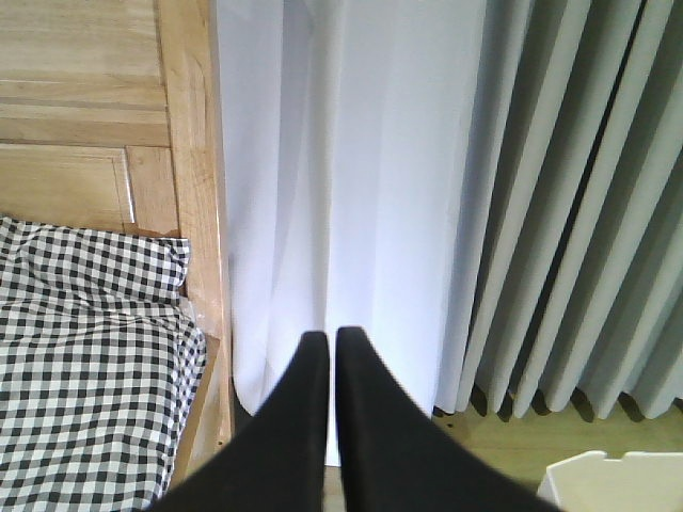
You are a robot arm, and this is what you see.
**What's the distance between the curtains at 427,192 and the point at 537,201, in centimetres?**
approx. 29.7 cm

